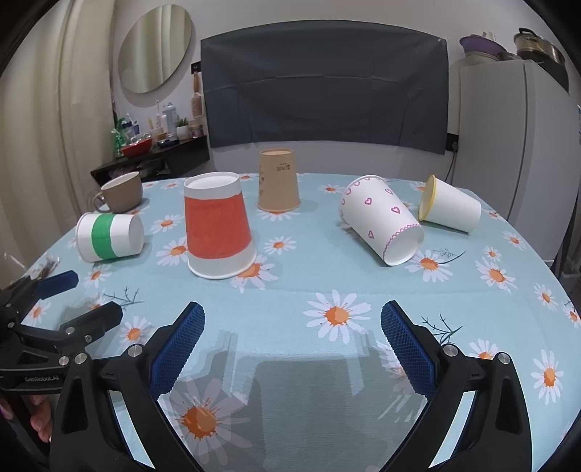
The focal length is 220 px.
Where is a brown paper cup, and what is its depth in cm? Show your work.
Location: (277, 184)
Edge pixels: (259, 181), (297, 181)
Apparent span = 297 - 259 = 38 px
True span: about 5.7 cm
Depth = focal length * true span / apparent span = 220 * 5.7 / 38 = 33.0 cm
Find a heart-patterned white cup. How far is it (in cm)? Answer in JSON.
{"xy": [381, 221], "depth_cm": 20.8}
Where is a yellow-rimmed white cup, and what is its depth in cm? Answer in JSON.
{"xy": [451, 209], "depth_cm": 25.1}
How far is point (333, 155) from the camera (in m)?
0.948
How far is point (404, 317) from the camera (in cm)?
9.0
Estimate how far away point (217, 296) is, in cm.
19.6
